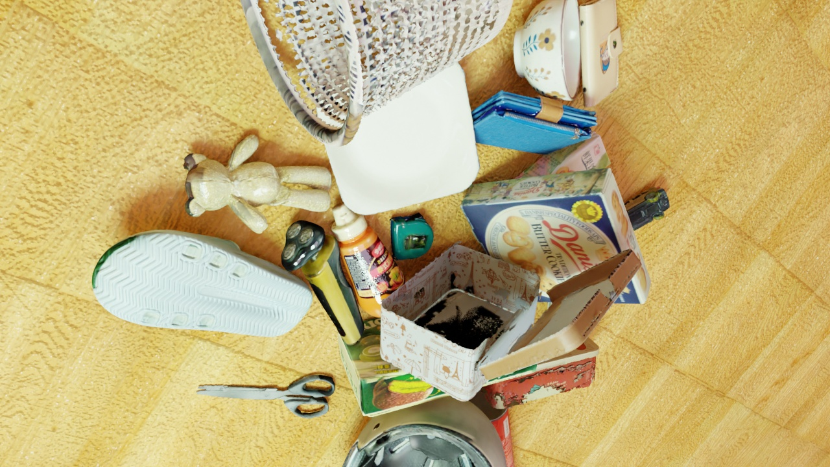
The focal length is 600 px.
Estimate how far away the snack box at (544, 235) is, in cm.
73.0
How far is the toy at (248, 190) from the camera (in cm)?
63.1
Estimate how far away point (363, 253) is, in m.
0.676
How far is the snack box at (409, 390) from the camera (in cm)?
77.0
